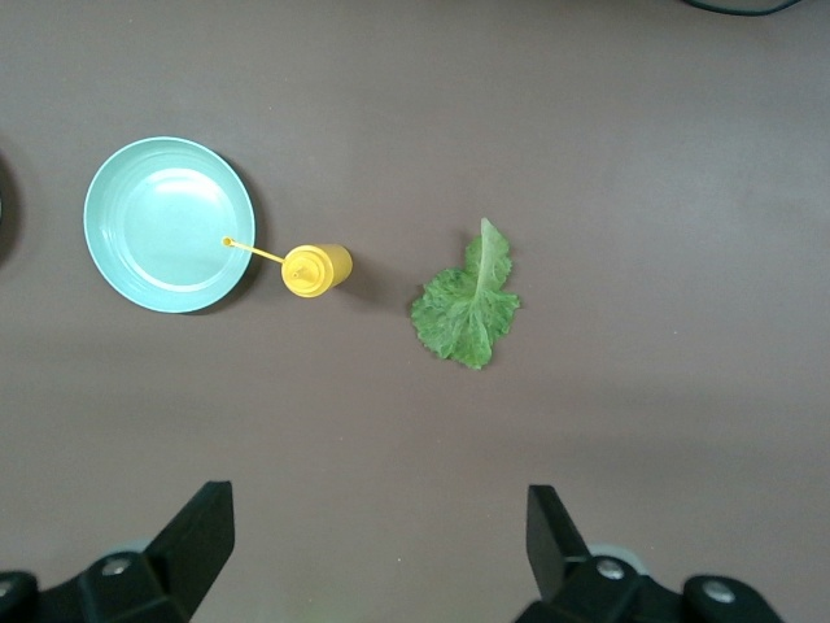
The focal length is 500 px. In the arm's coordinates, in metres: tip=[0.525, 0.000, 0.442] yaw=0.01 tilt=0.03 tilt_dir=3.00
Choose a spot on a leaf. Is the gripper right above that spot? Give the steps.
Leaf: pixel (462, 312)
Where the gripper would land: (417, 322)
Gap right in the image: about 0.054 m
Gap up in the image: about 0.012 m
Image right, in the arm's axes = (cos(yaw), sin(yaw)) = (cos(0.01), sin(0.01)) = (1.000, 0.010)
Image up, in the arm's axes = (-sin(yaw), cos(yaw)) = (-0.010, 1.000)
Move = gap right * image right + gap up * image up = 0.054 * (1.000, 0.010) + 0.012 * (-0.010, 1.000) = (0.054, 0.013) m
Target = tip + move = (0.525, 0.000) + (0.054, 0.013) = (0.579, 0.013) m
Distance to move = sqrt(0.054^2 + 0.013^2) = 0.056 m
Lined up (within 0.02 m)? 0.056 >= 0.02, so no
